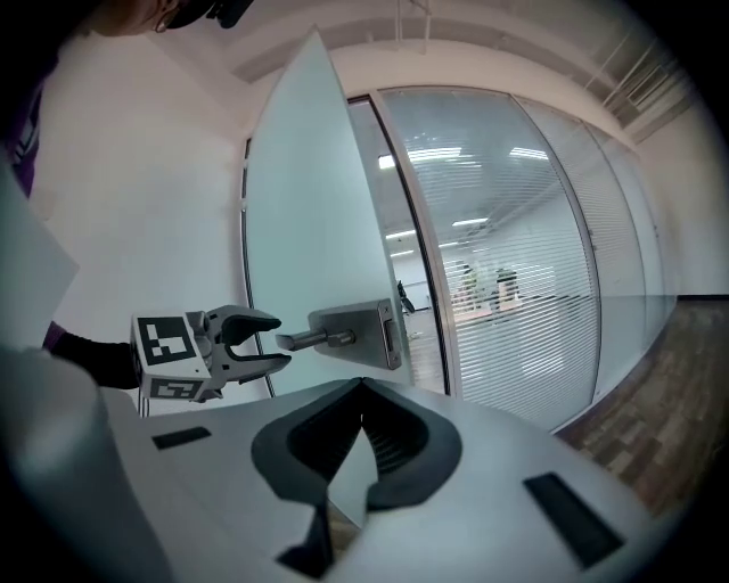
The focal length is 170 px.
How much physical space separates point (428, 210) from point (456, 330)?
1.804 feet

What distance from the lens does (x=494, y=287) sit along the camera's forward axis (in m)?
0.682

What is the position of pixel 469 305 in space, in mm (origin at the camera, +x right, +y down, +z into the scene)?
(467, 58, 695)

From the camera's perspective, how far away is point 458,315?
697 mm

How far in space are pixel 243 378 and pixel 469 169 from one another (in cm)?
113.7

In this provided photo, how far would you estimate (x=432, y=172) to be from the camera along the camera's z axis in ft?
2.342

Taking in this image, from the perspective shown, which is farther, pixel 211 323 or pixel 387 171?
pixel 387 171

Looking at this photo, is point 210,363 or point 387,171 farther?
point 387,171

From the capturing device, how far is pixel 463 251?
2.305 ft

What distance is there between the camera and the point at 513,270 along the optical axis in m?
0.670

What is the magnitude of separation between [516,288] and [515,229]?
0.980 ft

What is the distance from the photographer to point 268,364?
19.3 centimetres

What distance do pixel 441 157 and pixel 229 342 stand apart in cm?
108.7

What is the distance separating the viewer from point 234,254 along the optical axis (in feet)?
2.450

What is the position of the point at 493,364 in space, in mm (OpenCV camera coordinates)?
(610, 343, 668)

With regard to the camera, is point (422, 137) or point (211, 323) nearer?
point (211, 323)

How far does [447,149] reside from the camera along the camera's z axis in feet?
2.309
